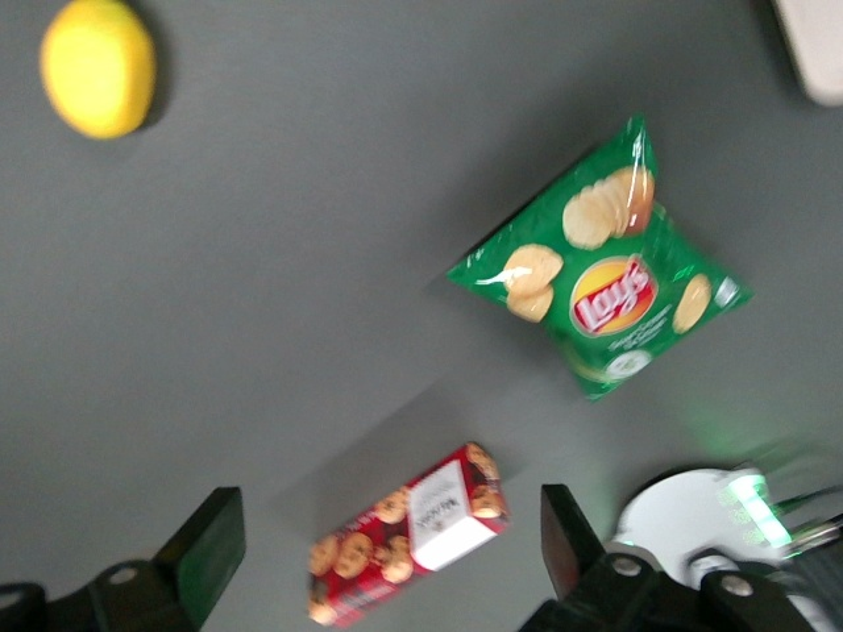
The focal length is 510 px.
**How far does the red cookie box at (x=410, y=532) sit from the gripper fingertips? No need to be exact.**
Roughly 15 inches

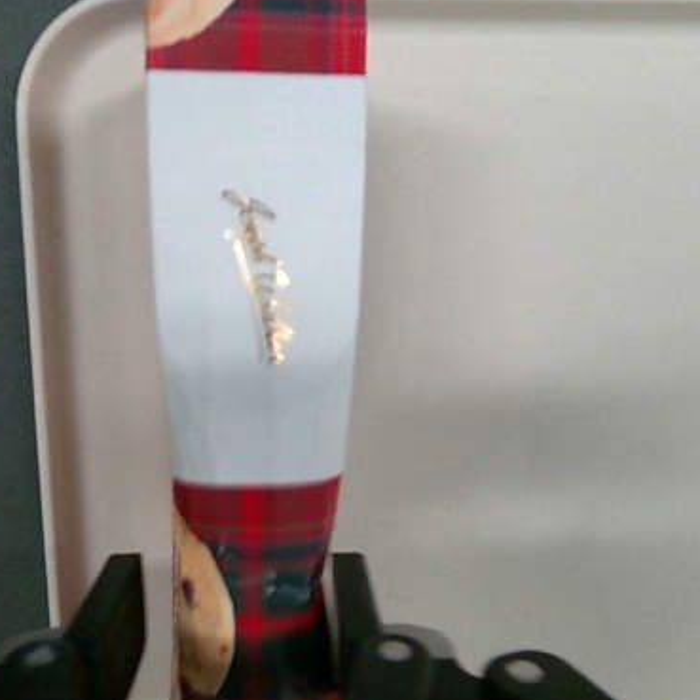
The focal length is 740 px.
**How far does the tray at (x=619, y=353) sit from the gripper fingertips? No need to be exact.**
Roughly 6 inches

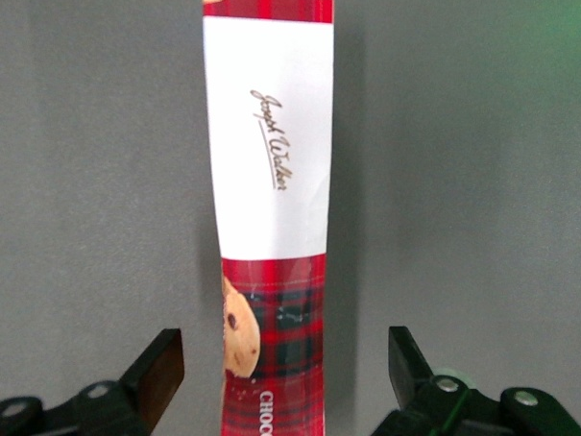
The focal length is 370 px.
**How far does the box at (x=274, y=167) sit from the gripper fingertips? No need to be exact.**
Roughly 3 inches

